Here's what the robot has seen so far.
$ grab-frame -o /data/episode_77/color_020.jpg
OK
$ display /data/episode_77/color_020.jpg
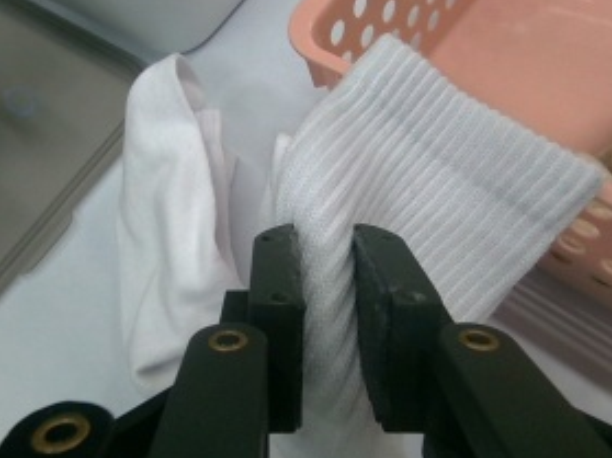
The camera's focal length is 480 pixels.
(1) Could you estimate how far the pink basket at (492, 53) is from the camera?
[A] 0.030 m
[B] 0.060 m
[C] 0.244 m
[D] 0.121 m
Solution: [C] 0.244 m
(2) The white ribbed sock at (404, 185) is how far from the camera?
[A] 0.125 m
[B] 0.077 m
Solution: [A] 0.125 m
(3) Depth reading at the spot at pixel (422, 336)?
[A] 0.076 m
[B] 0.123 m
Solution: [A] 0.076 m
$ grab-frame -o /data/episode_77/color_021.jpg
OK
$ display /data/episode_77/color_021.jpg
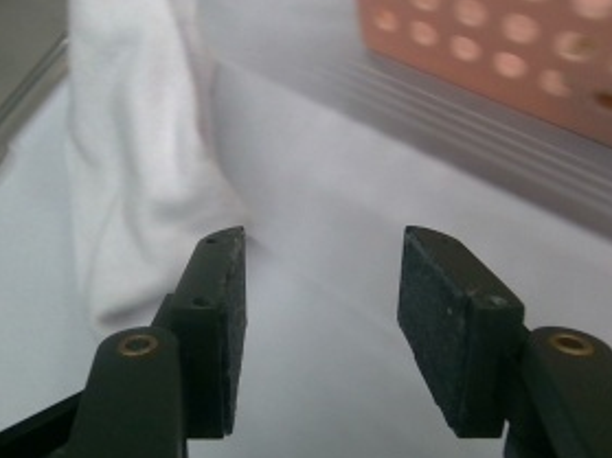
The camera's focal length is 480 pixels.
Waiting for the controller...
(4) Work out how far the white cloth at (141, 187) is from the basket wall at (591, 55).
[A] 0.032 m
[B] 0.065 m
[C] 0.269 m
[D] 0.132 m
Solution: [D] 0.132 m
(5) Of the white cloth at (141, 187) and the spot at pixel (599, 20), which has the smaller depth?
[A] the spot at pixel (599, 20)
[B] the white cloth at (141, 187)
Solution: [A] the spot at pixel (599, 20)
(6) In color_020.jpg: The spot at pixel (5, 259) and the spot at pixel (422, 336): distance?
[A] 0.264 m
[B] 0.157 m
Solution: [A] 0.264 m
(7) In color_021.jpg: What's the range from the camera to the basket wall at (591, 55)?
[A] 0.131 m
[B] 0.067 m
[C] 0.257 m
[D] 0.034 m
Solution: [A] 0.131 m
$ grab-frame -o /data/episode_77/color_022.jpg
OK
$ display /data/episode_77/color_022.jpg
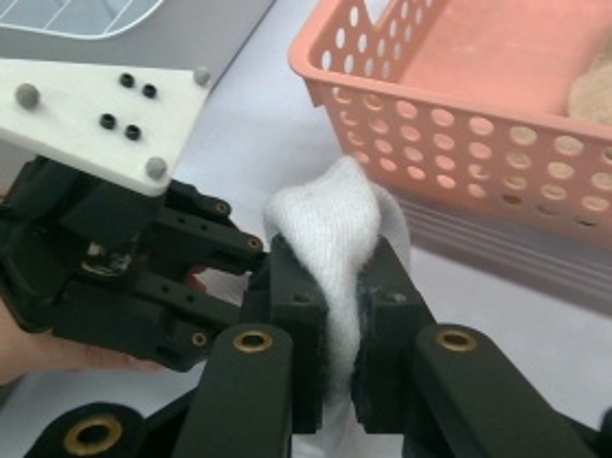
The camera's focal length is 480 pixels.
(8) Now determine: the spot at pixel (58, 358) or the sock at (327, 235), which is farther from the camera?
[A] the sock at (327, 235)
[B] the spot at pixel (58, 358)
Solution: [B] the spot at pixel (58, 358)
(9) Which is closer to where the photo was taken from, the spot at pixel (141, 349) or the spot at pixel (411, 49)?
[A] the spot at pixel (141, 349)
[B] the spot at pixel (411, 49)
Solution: [A] the spot at pixel (141, 349)
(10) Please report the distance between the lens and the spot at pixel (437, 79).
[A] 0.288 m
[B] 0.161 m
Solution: [A] 0.288 m
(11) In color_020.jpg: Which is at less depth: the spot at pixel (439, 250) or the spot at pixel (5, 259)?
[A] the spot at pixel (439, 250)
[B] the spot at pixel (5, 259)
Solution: [A] the spot at pixel (439, 250)
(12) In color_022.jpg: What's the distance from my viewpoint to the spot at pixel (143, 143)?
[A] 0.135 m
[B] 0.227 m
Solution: [A] 0.135 m
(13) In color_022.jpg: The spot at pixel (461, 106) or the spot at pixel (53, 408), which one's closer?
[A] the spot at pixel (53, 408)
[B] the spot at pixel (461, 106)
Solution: [B] the spot at pixel (461, 106)
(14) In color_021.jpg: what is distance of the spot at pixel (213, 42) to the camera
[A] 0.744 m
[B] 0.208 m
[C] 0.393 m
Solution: [B] 0.208 m
